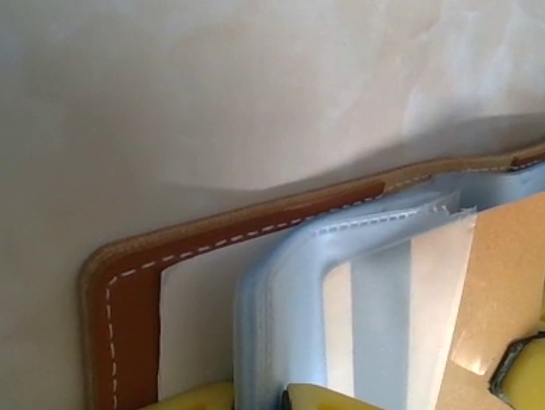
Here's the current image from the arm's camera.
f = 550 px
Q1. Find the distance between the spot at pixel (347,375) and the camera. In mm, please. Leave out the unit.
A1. 102

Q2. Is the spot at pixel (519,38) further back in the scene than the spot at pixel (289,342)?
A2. yes

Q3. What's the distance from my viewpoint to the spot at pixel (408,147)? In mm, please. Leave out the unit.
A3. 111

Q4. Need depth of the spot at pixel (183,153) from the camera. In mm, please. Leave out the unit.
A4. 74

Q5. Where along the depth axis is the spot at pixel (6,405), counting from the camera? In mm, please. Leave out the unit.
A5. 68

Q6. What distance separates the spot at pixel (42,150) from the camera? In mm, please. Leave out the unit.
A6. 60

